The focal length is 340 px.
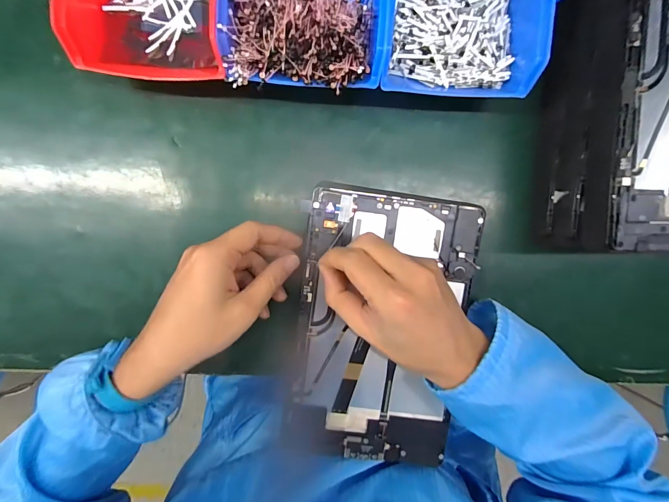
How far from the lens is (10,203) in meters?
0.31

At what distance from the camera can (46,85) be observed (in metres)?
0.30

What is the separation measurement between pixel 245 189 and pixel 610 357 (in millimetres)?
399

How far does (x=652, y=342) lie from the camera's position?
0.33m

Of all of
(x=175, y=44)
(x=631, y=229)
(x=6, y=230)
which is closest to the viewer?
(x=631, y=229)

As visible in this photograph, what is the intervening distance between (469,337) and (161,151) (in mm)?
309

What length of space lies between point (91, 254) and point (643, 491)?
51.1cm

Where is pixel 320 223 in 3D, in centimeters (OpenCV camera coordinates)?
(-1.2, -2.4, 30.0)

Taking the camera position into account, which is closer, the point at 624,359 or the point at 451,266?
the point at 451,266

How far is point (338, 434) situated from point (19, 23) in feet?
1.52

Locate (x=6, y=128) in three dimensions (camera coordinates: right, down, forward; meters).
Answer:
(-0.293, -0.110, 0.305)

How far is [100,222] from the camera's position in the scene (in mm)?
318

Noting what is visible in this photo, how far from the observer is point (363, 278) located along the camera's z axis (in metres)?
0.24

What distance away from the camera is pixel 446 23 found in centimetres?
28.7

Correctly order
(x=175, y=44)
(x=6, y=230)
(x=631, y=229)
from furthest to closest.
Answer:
1. (x=6, y=230)
2. (x=175, y=44)
3. (x=631, y=229)

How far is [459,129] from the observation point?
32.8cm

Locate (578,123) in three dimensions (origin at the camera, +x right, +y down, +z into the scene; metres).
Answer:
(0.198, -0.104, 0.277)

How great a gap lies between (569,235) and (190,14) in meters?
0.37

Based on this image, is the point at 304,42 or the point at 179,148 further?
the point at 179,148

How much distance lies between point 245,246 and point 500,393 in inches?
8.89

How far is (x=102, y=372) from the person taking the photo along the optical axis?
24.6cm

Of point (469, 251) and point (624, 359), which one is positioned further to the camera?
point (624, 359)

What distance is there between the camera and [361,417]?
317mm
